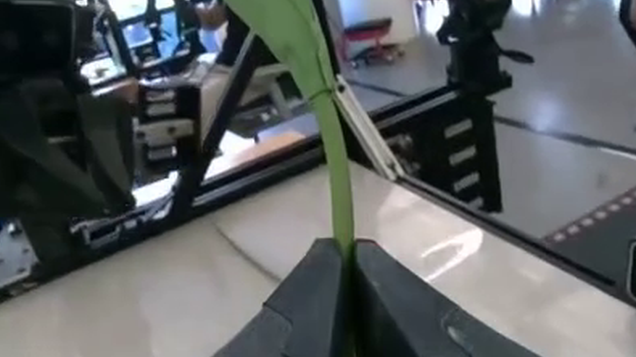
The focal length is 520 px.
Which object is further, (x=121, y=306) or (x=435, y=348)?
(x=121, y=306)

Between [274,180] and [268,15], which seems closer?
[268,15]

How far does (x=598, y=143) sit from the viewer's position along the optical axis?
226.7cm

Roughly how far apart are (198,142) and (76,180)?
11.3 centimetres

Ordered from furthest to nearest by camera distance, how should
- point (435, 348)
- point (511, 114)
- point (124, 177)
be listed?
point (511, 114)
point (124, 177)
point (435, 348)

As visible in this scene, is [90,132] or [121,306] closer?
[90,132]

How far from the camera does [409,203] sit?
0.526m

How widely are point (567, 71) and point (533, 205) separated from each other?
150.0 centimetres

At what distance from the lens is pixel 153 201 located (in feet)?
2.097

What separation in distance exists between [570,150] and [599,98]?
1.882 ft

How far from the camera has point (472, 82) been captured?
0.747 metres

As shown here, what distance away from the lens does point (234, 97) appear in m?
0.593

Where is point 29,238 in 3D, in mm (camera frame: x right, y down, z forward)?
(-323, 67, 569)

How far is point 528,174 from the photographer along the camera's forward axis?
219.1cm

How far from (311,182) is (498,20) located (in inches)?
13.70

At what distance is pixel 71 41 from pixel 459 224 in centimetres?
34.6

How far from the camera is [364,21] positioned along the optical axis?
4.250 meters

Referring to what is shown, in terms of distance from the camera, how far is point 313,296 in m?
0.079

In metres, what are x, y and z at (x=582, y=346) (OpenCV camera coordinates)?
(0.159, 0.101, 0.319)

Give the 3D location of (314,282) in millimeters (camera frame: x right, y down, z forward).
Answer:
(-1, 17, 85)

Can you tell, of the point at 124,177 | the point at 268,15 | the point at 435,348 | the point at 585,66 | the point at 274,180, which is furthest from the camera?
the point at 585,66

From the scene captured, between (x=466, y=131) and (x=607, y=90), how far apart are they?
2.394 m

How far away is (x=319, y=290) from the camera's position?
0.081 meters
